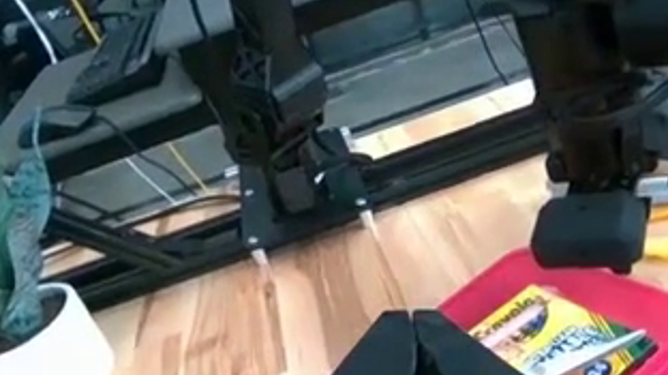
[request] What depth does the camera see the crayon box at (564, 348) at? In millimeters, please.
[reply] 398mm
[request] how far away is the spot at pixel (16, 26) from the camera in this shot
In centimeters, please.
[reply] 351.5cm
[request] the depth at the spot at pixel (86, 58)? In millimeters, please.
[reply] 1383mm
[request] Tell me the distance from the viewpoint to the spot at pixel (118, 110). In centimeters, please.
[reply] 102.8cm
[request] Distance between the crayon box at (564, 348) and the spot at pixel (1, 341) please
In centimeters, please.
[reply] 42.0cm
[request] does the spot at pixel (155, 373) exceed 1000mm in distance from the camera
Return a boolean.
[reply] false
